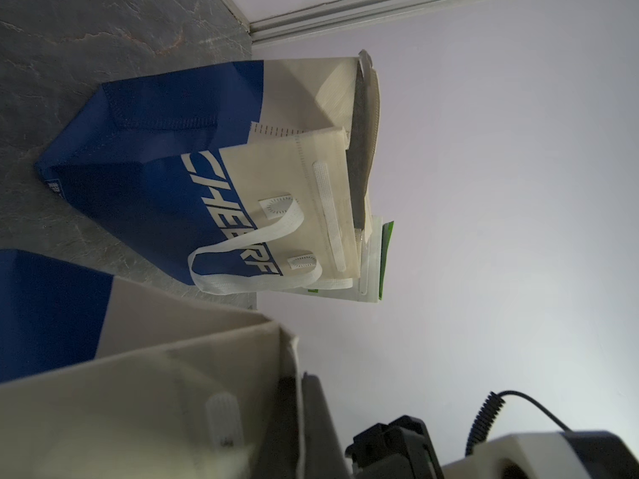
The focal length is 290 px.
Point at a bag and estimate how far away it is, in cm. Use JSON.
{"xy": [199, 157], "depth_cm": 19.3}
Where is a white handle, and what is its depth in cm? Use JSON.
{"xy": [216, 284], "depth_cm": 31.2}
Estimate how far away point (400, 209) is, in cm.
60.4
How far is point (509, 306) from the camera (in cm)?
56.0
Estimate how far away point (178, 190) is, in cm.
21.4
